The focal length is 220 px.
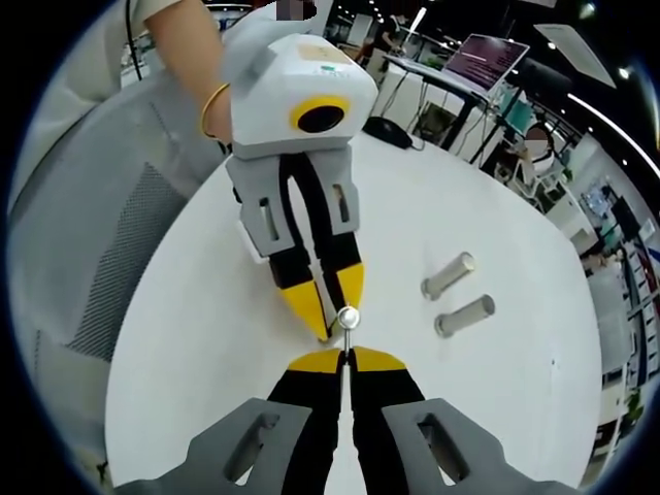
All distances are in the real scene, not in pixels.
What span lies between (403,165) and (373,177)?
87 millimetres

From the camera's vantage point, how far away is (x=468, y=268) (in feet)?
0.537

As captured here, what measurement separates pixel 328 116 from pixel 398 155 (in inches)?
12.87

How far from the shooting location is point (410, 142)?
38.3 cm

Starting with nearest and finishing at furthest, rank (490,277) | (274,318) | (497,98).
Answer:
(274,318) → (490,277) → (497,98)

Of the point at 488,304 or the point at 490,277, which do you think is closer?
the point at 488,304

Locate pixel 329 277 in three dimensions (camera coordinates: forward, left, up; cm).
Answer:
(14.5, 0.7, -1.7)

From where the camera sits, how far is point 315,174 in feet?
0.431

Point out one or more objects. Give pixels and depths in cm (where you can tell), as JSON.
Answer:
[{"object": "held pin", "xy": [349, 315], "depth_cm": 12.2}, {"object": "thin cotter pin", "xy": [349, 340]}]

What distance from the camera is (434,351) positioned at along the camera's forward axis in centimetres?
18.2

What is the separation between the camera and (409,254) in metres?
0.240

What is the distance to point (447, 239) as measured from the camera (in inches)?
10.63

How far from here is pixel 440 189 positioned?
0.339 metres

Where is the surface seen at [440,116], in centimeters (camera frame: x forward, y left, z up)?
(178.7, -104.8, 141.6)

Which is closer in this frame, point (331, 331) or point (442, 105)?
point (331, 331)

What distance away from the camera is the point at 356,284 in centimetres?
14.5

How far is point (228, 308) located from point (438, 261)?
23.0 cm

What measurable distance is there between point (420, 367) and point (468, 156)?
2.064m
